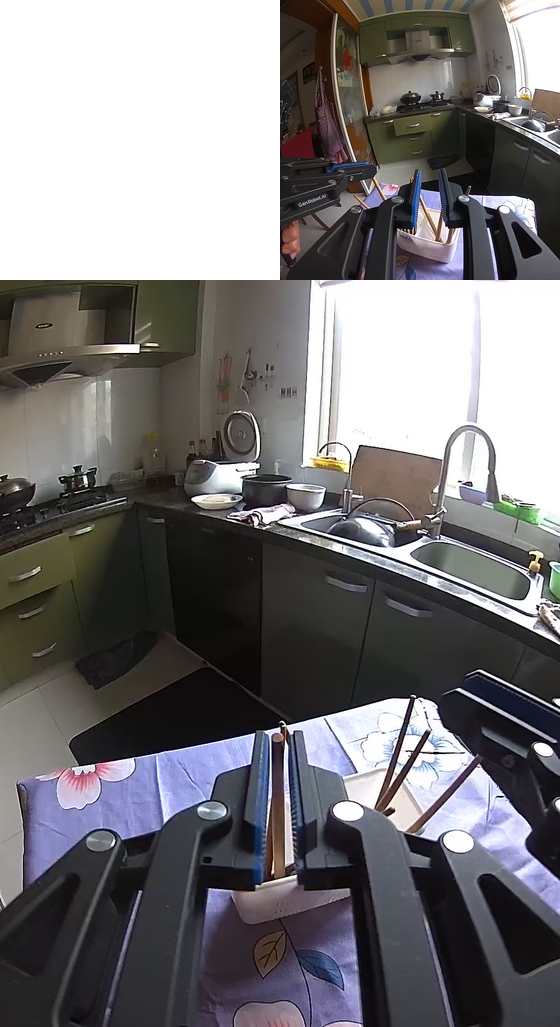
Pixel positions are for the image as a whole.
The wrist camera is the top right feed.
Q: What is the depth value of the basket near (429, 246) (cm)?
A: 16.9
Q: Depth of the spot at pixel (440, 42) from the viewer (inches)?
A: 73.4
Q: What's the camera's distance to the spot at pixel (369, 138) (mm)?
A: 1847
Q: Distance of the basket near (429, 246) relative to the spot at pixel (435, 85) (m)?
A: 2.291
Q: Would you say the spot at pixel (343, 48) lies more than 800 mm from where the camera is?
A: Yes.
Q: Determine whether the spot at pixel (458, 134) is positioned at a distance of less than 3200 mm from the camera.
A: Yes.
